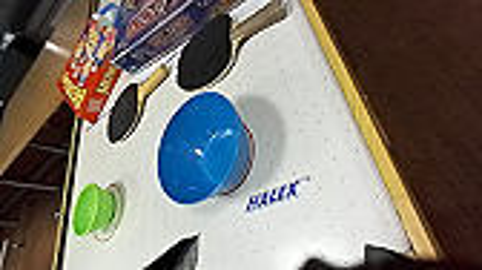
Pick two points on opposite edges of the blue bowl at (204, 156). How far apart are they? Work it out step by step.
Actual size ≈ 13.5 cm
Opposite edges: (181, 110), (221, 189)
Apparent size = √((221 − 181)² + (189 − 110)²) = 89 px
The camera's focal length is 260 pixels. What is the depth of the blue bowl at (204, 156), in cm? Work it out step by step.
Depth = focal length × actual size / apparent size = 260 × 13.5 / 89 = 39.4 cm
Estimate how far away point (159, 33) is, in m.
0.539
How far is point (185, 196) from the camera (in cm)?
36.3
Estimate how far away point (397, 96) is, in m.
0.969
